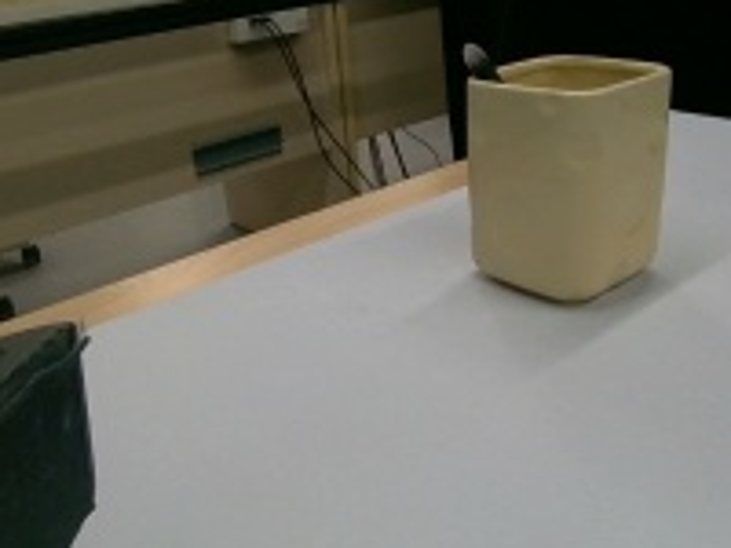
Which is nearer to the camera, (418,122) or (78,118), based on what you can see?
(78,118)

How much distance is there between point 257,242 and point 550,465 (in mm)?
333

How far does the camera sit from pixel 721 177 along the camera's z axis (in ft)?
1.858

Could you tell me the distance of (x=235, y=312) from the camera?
436mm

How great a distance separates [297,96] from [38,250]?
0.925 meters

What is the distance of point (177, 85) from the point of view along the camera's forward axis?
1.532 metres

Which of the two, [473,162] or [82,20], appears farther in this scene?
[82,20]

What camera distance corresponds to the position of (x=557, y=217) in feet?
1.261

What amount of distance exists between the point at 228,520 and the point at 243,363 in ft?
0.365

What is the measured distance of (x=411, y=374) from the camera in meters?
0.360

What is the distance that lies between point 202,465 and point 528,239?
19.6cm

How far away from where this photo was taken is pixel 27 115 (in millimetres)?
1371

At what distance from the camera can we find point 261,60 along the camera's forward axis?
1621mm

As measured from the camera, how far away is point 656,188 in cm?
40.6

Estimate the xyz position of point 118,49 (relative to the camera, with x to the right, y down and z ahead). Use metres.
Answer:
(-0.442, -0.401, 1.436)

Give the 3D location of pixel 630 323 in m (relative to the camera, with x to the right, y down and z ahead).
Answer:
(0.129, 0.024, 0.387)

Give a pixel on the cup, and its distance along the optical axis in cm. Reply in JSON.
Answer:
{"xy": [568, 169], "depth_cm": 37.1}

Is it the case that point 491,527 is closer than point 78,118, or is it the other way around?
point 491,527
